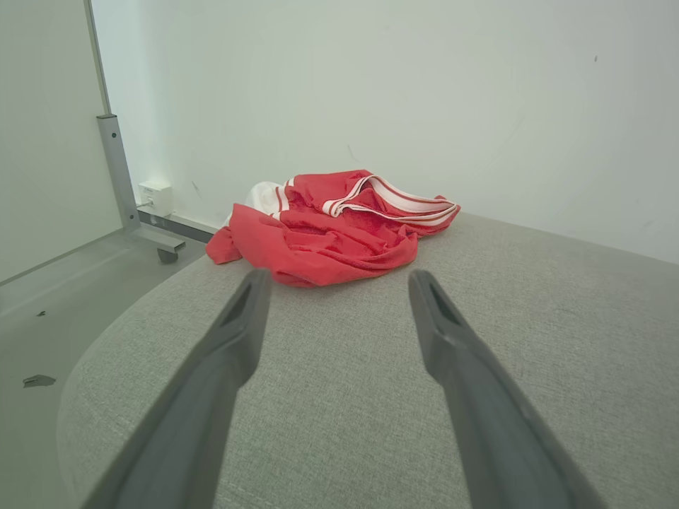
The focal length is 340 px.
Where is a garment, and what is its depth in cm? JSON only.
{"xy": [334, 233], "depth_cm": 35.6}
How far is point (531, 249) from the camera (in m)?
0.409
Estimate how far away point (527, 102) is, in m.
0.592
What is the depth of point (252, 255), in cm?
32.0
